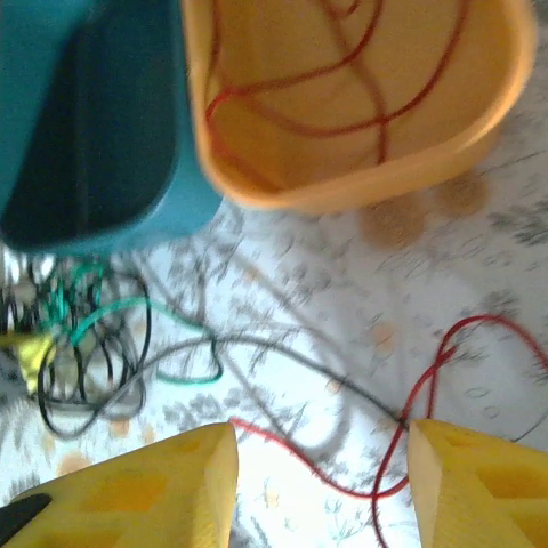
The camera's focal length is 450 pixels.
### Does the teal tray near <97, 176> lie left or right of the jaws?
Left

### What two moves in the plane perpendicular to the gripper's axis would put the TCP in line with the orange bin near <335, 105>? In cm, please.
1.2 centimetres right, 4.9 centimetres up

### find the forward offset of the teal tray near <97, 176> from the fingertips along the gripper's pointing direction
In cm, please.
28.0 centimetres

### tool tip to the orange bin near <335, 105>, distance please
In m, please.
0.231 metres

